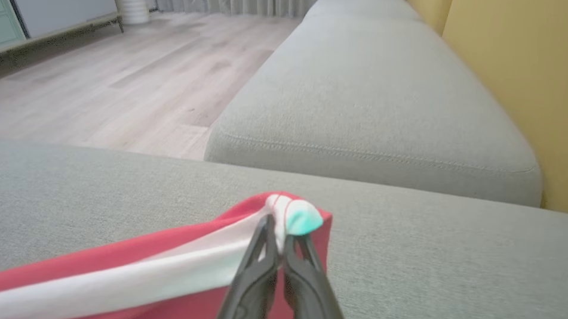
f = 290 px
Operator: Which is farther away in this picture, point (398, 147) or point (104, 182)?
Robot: point (398, 147)
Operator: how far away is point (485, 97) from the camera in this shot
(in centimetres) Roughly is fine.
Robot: 60 centimetres
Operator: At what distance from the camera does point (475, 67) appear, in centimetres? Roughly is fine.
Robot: 86 centimetres
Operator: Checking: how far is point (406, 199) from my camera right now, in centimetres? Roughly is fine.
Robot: 31 centimetres
